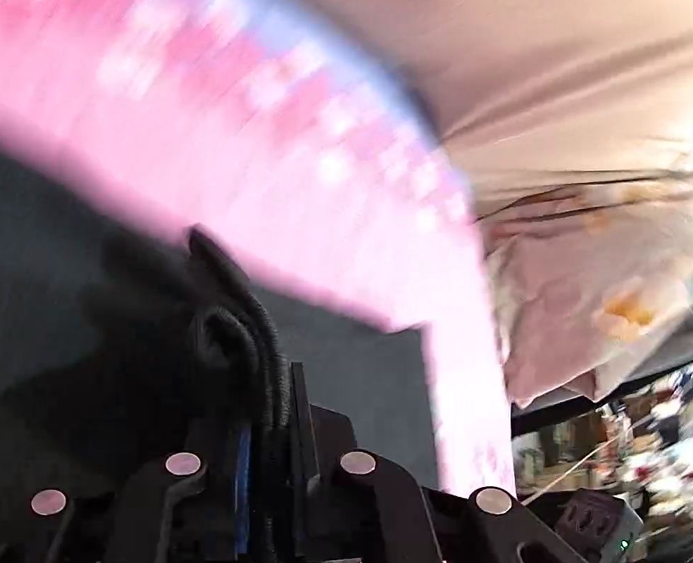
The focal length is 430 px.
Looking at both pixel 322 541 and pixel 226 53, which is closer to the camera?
pixel 322 541

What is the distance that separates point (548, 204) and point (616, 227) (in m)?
0.13

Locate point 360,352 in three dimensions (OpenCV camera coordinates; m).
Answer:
(0.009, 0.045, 0.276)

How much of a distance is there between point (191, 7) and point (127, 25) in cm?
6.9

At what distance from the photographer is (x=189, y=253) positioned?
0.18m

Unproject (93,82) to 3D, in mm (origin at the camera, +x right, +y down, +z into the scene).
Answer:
(-114, -94, 162)

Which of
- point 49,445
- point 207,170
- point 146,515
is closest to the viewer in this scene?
point 146,515

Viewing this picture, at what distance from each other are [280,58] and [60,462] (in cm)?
31.8

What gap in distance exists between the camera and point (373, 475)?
79mm

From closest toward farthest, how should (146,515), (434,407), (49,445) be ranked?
(146,515)
(49,445)
(434,407)

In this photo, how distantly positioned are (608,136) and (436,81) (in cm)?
26.8

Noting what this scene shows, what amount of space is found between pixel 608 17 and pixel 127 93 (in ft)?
1.48

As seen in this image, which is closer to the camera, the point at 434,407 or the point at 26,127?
the point at 26,127

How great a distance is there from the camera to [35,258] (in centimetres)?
11.7

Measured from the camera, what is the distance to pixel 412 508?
0.07 meters

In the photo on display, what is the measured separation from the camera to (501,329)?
0.73 metres

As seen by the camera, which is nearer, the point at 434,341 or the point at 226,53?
the point at 226,53

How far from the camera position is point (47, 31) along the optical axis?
0.14 meters

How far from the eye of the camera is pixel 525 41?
39.1cm

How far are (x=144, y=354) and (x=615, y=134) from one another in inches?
25.27

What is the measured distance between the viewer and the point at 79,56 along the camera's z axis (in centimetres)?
15.8

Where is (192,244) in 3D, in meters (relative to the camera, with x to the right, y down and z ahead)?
(-0.065, -0.016, 0.178)

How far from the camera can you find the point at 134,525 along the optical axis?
0.187 ft
